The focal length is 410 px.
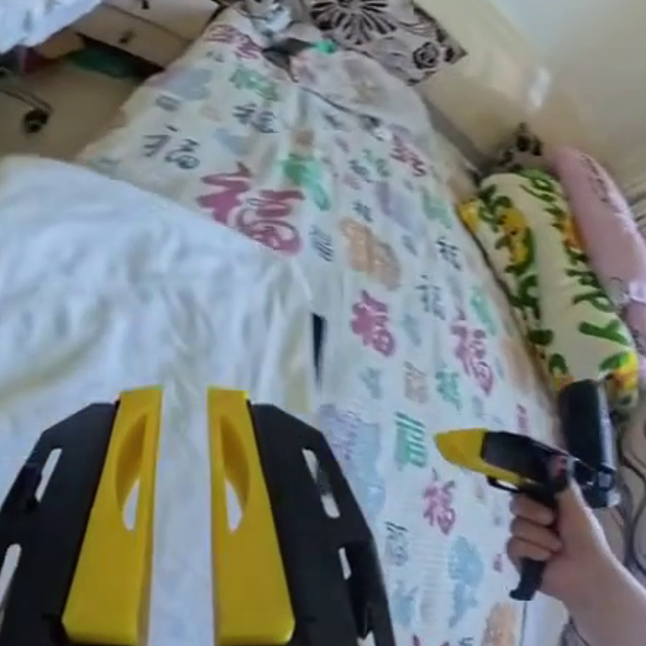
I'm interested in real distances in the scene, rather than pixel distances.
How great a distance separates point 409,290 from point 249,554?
909 mm

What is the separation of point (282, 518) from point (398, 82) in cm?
169.3

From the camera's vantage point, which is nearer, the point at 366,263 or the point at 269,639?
the point at 269,639

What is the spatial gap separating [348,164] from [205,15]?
79.1 cm

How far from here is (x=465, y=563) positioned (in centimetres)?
71.8

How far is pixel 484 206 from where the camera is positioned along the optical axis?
4.855 feet

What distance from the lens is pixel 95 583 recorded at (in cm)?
5.3

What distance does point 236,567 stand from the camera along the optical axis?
0.210ft

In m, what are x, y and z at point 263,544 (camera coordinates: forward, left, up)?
(0.070, 0.009, -0.041)

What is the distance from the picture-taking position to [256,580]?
6.3 centimetres

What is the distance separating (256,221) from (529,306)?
1095 mm

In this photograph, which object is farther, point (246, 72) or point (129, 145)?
point (246, 72)

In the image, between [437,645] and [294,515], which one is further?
[437,645]

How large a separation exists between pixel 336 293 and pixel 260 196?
0.22 meters

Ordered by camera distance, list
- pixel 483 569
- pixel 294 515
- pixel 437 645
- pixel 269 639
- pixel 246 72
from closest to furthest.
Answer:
pixel 269 639 < pixel 294 515 < pixel 437 645 < pixel 483 569 < pixel 246 72

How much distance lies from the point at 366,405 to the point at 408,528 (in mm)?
218

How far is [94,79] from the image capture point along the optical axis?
1112 mm

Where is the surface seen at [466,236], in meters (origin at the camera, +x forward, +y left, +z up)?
(1.370, -0.488, 0.289)

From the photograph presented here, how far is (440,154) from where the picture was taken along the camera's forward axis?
1618mm

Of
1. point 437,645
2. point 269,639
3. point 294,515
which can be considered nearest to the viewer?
point 269,639

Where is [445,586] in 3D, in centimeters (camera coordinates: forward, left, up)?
(65.3, -25.4, -45.4)

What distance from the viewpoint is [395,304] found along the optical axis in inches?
34.56

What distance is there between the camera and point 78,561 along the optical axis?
5.5 centimetres
